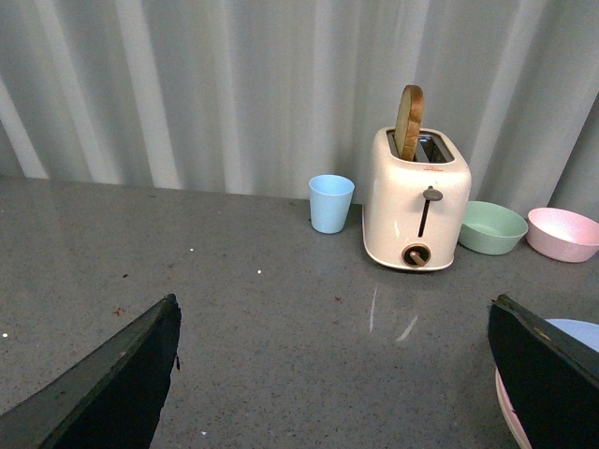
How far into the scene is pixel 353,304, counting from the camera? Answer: 51.4 cm
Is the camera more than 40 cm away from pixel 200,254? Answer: yes
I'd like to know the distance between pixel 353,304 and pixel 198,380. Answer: 22.2 cm
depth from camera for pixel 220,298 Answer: 51.3 cm
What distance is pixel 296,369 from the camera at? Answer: 42.0 cm
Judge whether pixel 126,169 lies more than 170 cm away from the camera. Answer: no
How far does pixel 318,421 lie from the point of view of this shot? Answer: 36.8 cm
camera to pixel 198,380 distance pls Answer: 40.3 cm
